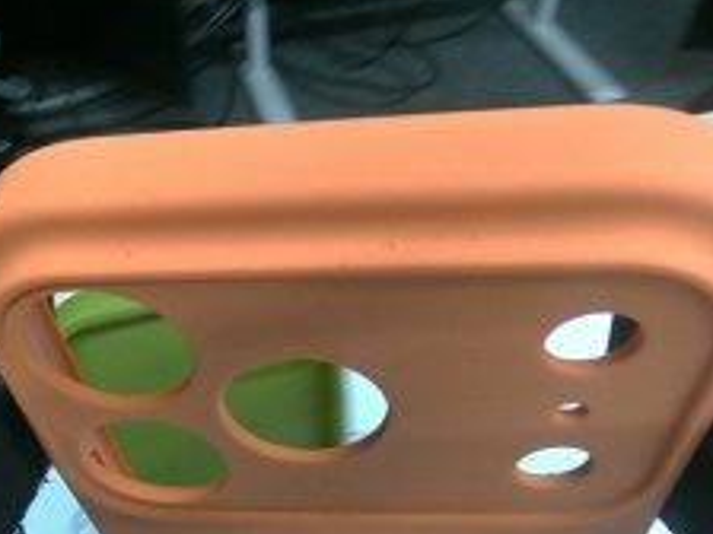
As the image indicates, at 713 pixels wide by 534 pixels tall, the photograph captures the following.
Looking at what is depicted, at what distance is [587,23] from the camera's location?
194.8cm

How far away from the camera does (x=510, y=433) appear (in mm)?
70

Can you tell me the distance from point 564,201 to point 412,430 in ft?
0.094

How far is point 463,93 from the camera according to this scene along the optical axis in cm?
173.0

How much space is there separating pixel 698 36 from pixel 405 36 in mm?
686

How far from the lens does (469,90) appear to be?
5.697 feet

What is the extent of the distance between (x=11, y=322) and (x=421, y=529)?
52mm

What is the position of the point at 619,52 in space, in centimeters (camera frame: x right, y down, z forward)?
(65.6, -54.3, 185.9)

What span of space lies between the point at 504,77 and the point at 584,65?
0.622ft

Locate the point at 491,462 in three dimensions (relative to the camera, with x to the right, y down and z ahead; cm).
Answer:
(1.4, 2.1, 7.4)

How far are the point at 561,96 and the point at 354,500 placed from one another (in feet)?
5.832

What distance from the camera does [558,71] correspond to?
1795 millimetres

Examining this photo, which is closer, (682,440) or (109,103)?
(682,440)

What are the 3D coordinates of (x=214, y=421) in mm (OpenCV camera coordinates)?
(-14, 16, 69)

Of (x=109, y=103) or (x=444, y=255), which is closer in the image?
(x=444, y=255)

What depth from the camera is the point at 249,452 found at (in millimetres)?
72

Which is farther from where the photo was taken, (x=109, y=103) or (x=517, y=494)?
(x=109, y=103)

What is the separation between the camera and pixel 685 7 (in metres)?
2.018

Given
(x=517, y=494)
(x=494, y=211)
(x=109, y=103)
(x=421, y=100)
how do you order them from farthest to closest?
(x=421, y=100) → (x=109, y=103) → (x=517, y=494) → (x=494, y=211)

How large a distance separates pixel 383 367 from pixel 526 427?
17mm

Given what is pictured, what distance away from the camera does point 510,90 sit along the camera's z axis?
68.54 inches

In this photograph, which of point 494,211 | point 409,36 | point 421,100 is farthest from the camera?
point 409,36

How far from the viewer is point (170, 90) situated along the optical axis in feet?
4.745
